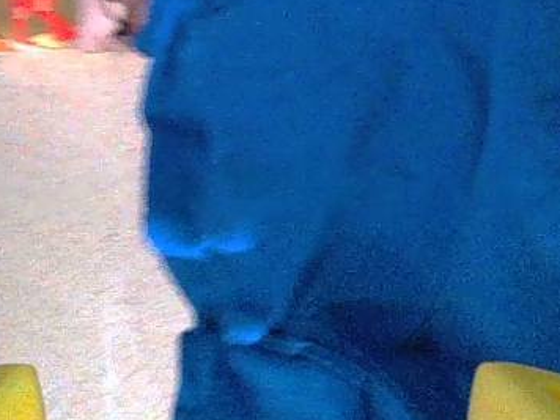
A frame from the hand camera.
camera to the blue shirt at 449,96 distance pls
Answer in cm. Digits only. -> 22.1
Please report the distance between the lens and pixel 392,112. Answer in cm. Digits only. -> 23.7
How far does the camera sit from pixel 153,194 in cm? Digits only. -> 31.0
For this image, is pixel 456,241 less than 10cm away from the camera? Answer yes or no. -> No
